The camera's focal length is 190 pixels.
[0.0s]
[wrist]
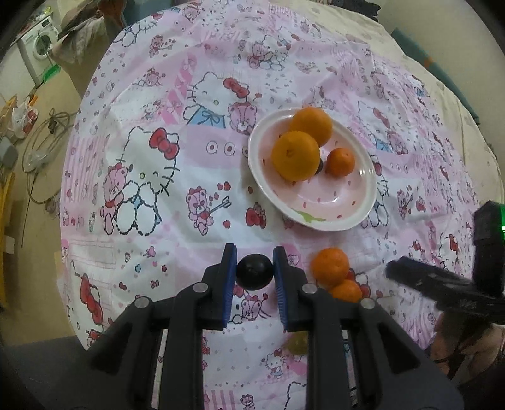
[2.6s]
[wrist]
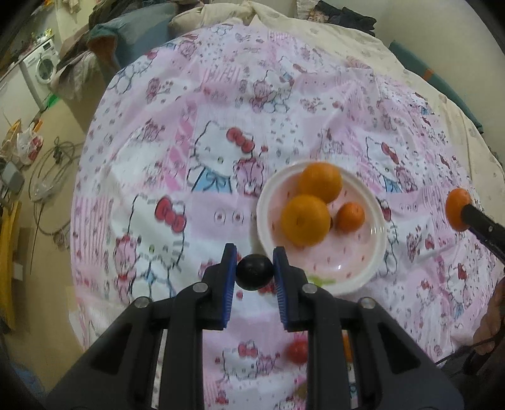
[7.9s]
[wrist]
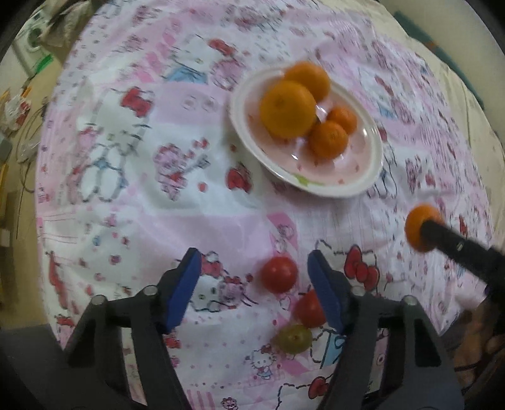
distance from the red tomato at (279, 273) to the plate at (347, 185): 11.6 cm
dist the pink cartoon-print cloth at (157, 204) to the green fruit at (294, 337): 16.1 cm
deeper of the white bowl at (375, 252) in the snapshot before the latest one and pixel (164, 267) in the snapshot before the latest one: The white bowl at (375, 252) in the snapshot before the latest one
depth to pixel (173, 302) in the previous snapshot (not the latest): 6.7 cm
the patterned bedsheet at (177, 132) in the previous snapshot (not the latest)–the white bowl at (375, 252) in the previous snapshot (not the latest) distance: 34.9 cm
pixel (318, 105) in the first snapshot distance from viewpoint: 31.6 cm
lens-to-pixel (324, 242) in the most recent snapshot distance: 18.5 cm
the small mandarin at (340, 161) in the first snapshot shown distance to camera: 25.0 cm
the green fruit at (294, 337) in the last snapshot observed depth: 13.0 cm
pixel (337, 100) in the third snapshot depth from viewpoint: 23.7 cm
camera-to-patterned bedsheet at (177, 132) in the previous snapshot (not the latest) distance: 27.3 cm
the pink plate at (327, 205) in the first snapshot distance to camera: 25.5 cm
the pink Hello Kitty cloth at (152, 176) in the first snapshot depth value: 19.8 cm
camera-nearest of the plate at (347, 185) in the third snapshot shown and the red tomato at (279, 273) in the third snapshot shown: The red tomato
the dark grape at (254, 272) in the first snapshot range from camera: 10.5 cm
